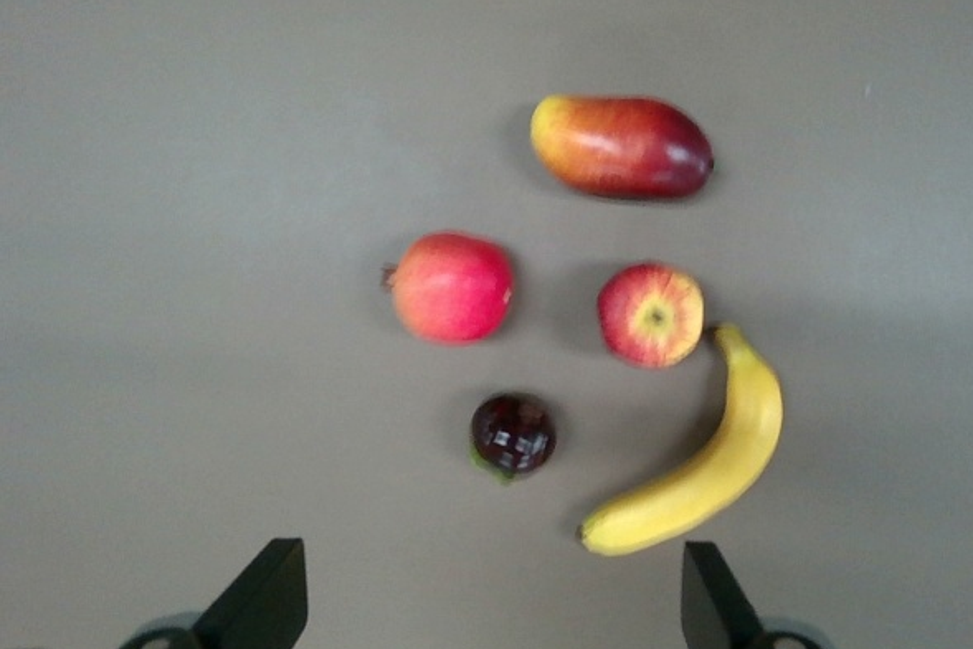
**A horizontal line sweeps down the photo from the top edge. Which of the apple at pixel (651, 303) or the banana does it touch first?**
the apple

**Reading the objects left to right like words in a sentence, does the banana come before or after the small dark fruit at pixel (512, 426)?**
after

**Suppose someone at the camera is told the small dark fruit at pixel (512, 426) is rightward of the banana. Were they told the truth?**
no

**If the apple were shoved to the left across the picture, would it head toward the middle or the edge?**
the middle

